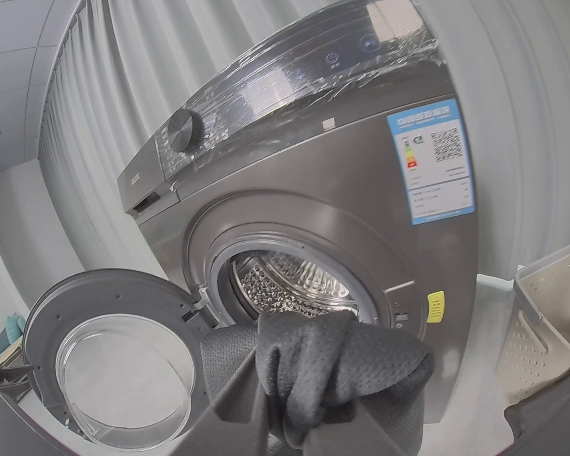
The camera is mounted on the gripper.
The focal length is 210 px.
Report the depth difference of the surface at 281,299 with respect to the surface at 246,209. Answer in millimetres.
=> 285
Can you estimate how far the surface at 246,209 is from the surface at 236,338 in millimetres?
=> 204
Estimate the real-world distance between the surface at 448,97 and the surface at 315,147. Answer in millimetres.
=> 139
I want the one farther from the camera, the surface at 448,97 or the surface at 236,338.
=> surface at 448,97
